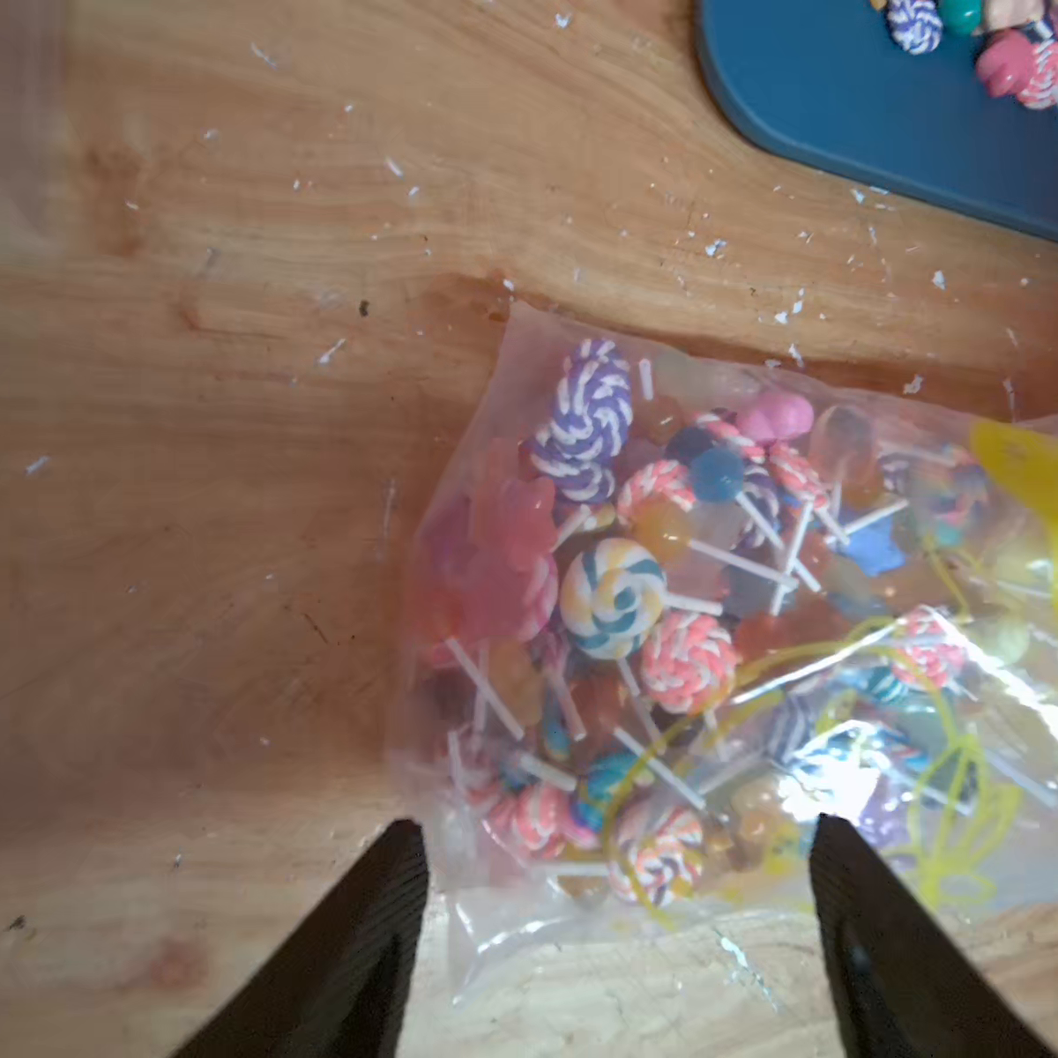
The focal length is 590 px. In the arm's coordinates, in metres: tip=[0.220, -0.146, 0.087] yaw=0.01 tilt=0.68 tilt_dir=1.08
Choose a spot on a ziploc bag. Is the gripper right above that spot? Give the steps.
Ziploc bag: at (770, 600)
Spot straight below the gripper: (543, 770)
Gap right in the image ≈ 0.053 m
Gap up in the image ≈ 0.035 m
Image right, in the arm's axes = (cos(yaw), sin(yaw)) = (cos(0.01), sin(0.01)) = (1.000, 0.010)
Image up, in the arm's axes = (-sin(yaw), cos(yaw)) = (-0.010, 1.000)
Move = gap right × image right + gap up × image up = 0.053 × (1.000, 0.010) + 0.035 × (-0.010, 1.000) = (0.053, 0.036) m
New position = tip + move = (0.220, -0.146) + (0.053, 0.036) = (0.273, -0.110) m
Length of the move = √(0.053² + 0.036²) = 0.064 m
Lined up (within 0.02 m)? 0.064 ≥ 0.02, so no
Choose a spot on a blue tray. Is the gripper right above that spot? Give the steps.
Blue tray: at (893, 119)
Spot straight below the gripper: (543, 770)
Gap right in the image ≈ 0.143 m
Gap up in the image ≈ 0.206 m
Image right, in the arm's axes = (cos(yaw), sin(yaw)) = (cos(0.01), sin(0.01)) = (1.000, 0.010)
Image up, in the arm's axes = (-sin(yaw), cos(yaw)) = (-0.010, 1.000)
Move = gap right × image right + gap up × image up = 0.143 × (1.000, 0.010) + 0.206 × (-0.010, 1.000) = (0.141, 0.207) m
New position = tip + move = (0.220, -0.146) + (0.141, 0.207) = (0.361, 0.061) m
Length of the move = √(0.141² + 0.207²) = 0.250 m
Lined up (within 0.02 m)? 0.250 ≥ 0.02, so no
